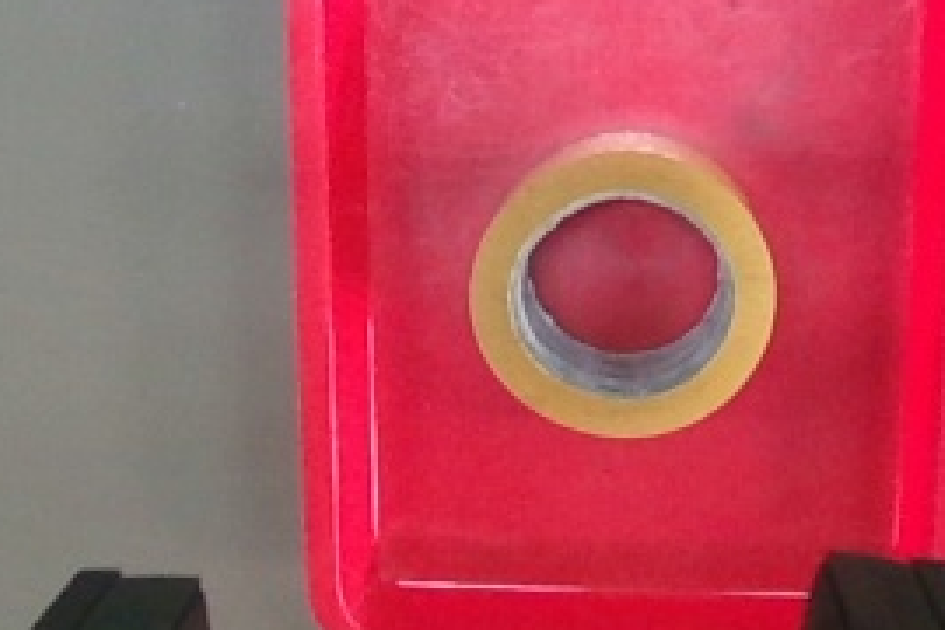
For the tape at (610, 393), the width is 112 mm.
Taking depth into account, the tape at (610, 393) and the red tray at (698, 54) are 136 mm apart.
